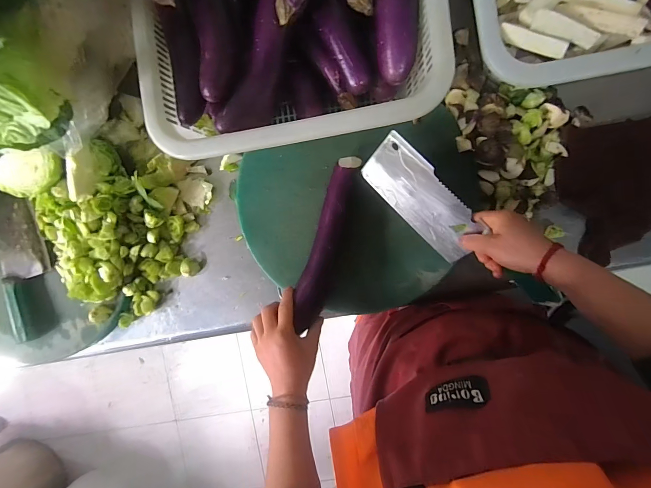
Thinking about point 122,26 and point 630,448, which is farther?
point 122,26

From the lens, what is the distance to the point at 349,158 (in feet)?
1.64

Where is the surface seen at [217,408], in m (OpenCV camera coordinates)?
(-0.468, 0.715, 1.427)

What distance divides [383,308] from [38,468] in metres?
1.83

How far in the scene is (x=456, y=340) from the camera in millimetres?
411

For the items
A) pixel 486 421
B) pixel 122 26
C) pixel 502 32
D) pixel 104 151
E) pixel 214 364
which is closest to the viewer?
pixel 486 421

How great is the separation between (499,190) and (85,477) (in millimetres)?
1900

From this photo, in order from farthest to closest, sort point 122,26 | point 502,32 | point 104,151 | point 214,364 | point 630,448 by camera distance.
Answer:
point 214,364 → point 104,151 → point 122,26 → point 502,32 → point 630,448

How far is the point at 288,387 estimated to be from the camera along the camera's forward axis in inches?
17.08

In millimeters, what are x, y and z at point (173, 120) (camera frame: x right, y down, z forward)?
(-217, -175, 467)

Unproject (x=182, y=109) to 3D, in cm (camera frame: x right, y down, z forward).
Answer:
(-19.9, -18.7, 45.6)

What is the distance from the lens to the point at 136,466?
4.850ft

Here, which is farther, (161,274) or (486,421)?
(161,274)

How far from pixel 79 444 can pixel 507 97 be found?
2.05 metres

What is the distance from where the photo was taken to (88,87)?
1.570 feet

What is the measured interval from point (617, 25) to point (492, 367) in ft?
1.36

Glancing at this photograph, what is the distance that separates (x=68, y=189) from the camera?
540 millimetres

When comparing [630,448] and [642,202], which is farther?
[642,202]

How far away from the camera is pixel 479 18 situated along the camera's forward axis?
41.0cm

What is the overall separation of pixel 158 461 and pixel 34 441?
1.843ft

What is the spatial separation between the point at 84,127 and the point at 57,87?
72 millimetres

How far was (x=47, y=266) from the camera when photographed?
589mm

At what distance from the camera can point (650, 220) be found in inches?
20.10
